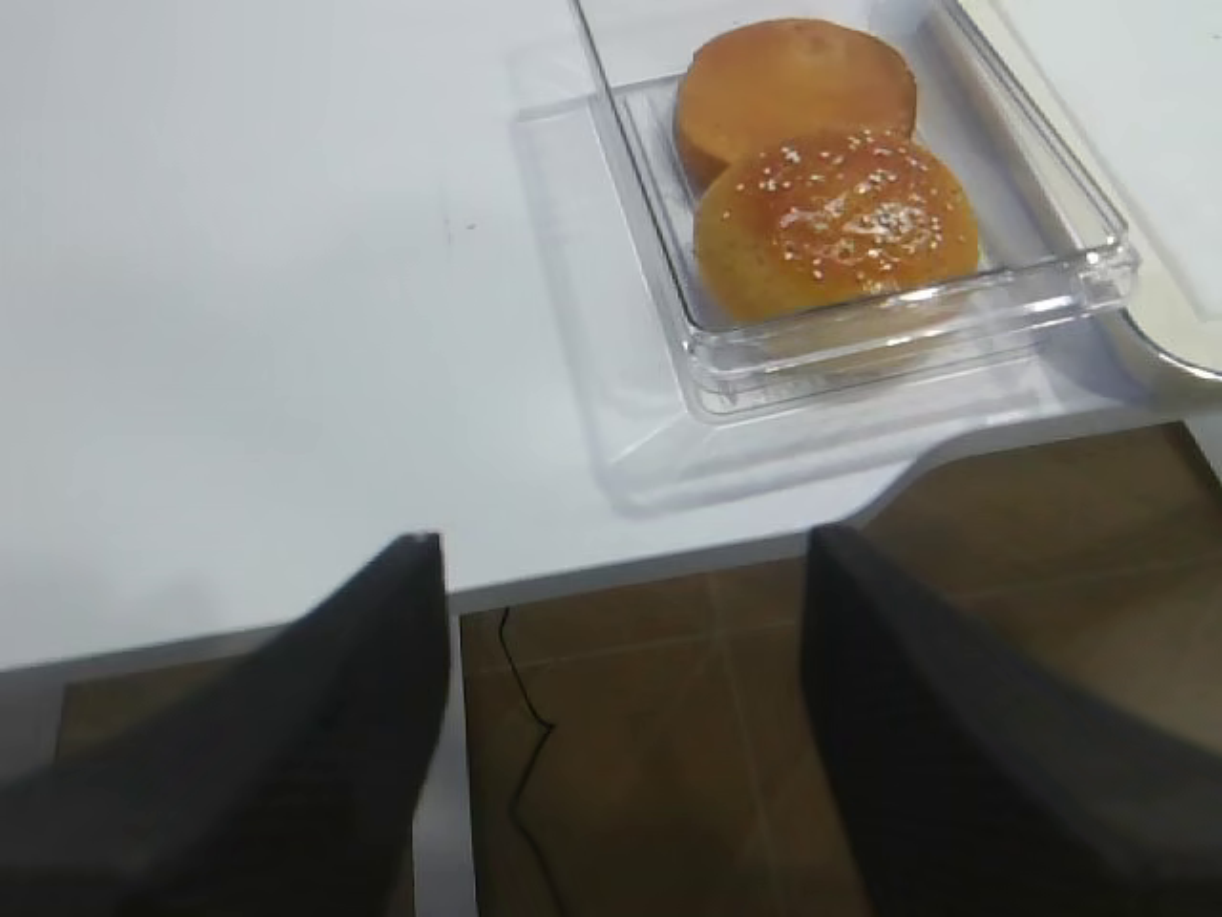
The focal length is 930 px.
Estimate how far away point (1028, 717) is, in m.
0.07
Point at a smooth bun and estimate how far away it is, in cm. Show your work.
Position in the image: (774, 81)
Edge pixels: (677, 118), (903, 61)
Size in pixels = sqrt((903 - 677)^2 + (118 - 61)^2) = 233 px
Actual size: about 9.1 cm
Depth = focal length * actual size / size in pixels = 930 * 9.1 / 233 = 36.3 cm
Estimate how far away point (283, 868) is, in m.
0.07
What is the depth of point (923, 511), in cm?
118.0
